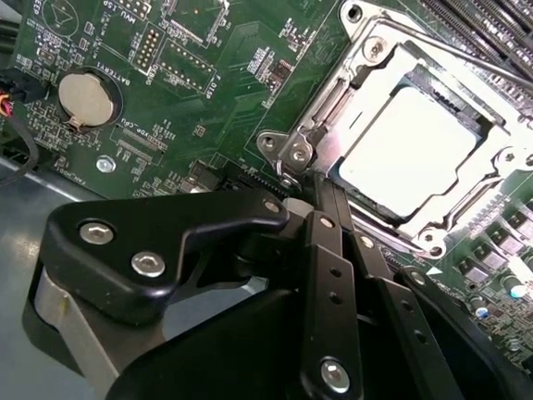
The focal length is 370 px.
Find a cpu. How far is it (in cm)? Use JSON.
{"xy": [412, 149], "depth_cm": 14.1}
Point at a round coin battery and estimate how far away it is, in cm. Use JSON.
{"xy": [86, 101], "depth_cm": 13.6}
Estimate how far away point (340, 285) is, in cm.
8.8
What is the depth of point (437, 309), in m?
0.104
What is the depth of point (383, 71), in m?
0.129
